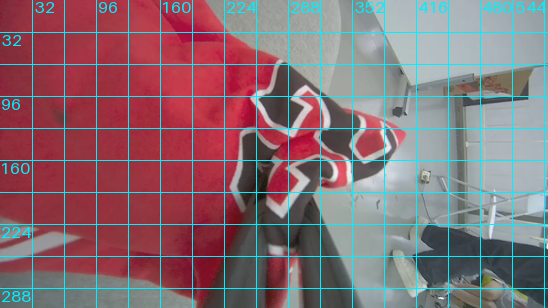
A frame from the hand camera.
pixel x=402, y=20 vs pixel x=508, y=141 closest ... pixel x=402, y=20
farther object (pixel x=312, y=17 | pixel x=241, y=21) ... pixel x=312, y=17
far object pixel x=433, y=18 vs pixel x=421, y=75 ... pixel x=421, y=75
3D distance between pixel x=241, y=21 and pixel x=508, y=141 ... 333.7 cm
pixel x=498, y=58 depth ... 90.1 cm
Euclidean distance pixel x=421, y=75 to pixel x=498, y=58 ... 31.0 cm
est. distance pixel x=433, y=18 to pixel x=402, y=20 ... 11.6 cm
